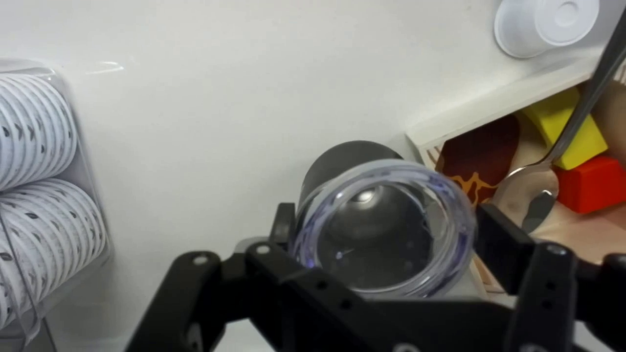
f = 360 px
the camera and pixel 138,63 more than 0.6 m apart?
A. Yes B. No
B.
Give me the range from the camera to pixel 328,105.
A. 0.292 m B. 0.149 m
A.
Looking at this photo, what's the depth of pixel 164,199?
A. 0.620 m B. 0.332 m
B.
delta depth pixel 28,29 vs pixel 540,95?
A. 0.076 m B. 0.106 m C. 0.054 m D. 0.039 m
A.
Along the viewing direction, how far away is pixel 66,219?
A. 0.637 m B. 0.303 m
B.
